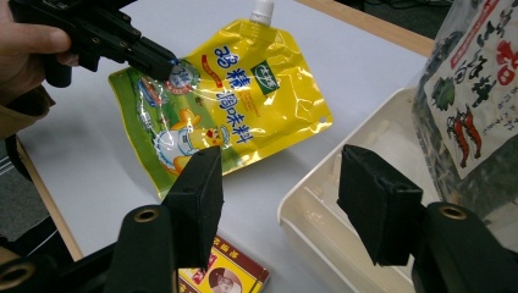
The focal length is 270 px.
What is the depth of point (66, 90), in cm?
41.7
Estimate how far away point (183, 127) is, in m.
0.273
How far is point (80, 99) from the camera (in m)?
0.404
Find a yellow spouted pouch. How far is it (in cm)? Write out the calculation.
Position in the image: (238, 100)
Endpoints: (131, 140), (306, 65)
Size in the image = √((306 - 131)² + (140 - 65)²) = 190 px
Real size ≈ 19.8 cm
Depth = focal length × real size / size in the image = 270 × 19.8 / 190 = 28.1 cm
